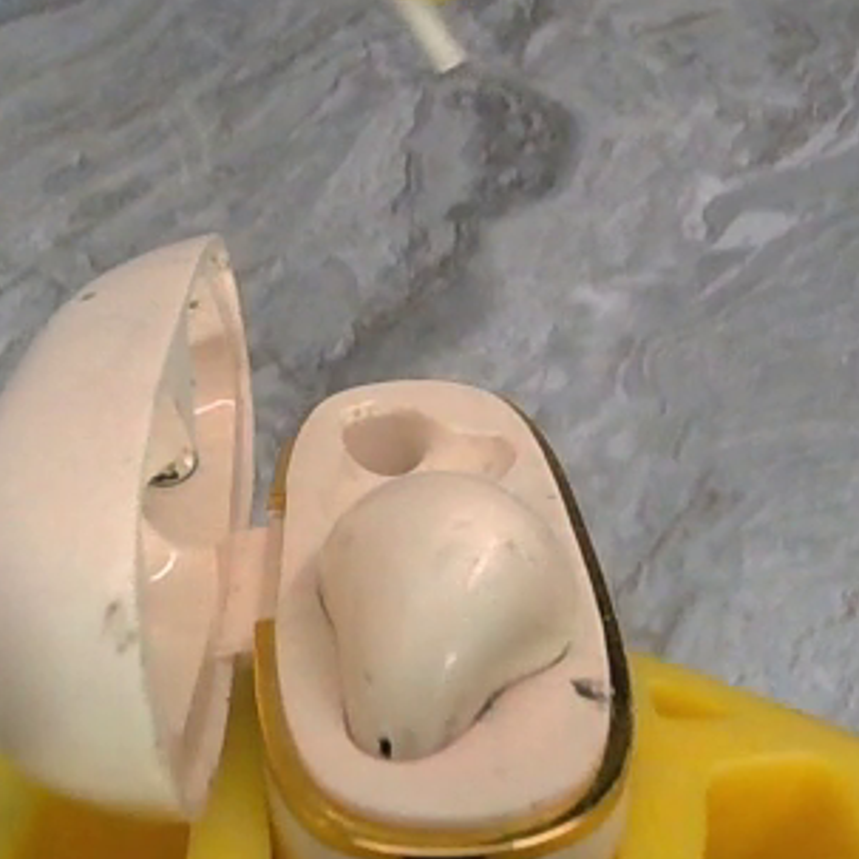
If the earbud near (x=446, y=582)'s image x-coordinate (increasing rightward) were mistakenly reported using the lid's, would the value be too large or too small?
a. too small
b. too large
=> a.
From the camera's view, can you rule out the earbud near (x=446, y=582) being to the right of the lid?
a. no
b. yes
=> a.
Once the photo is flipped top to bottom, which side of the frame holds the cream-peach charging case near (x=111, y=585), right or left?
a. right
b. left
=> b.
